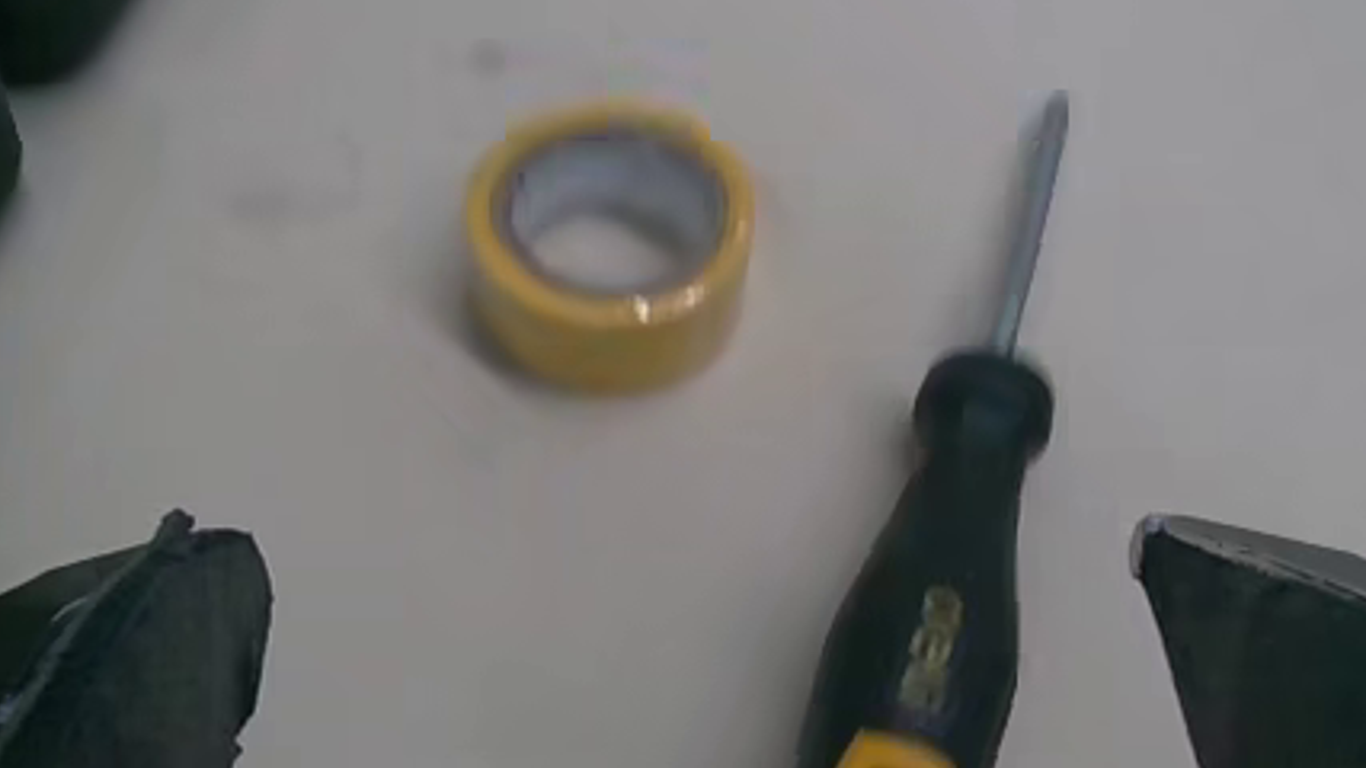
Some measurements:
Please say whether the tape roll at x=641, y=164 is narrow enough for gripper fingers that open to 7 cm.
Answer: Yes.
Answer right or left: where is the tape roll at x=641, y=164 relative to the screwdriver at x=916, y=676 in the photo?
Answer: Left.
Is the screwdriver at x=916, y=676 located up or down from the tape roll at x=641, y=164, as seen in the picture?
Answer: Down.
